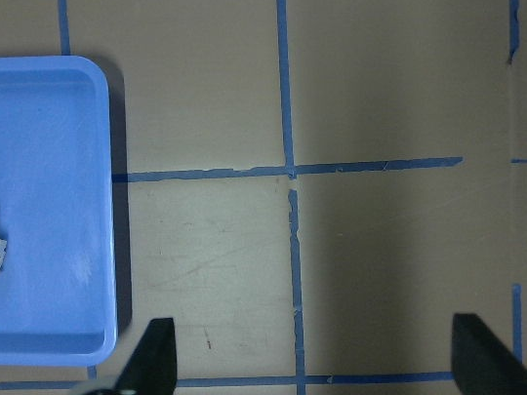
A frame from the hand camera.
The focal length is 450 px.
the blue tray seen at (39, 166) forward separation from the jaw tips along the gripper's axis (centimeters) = 34.7
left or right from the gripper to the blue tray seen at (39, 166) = left
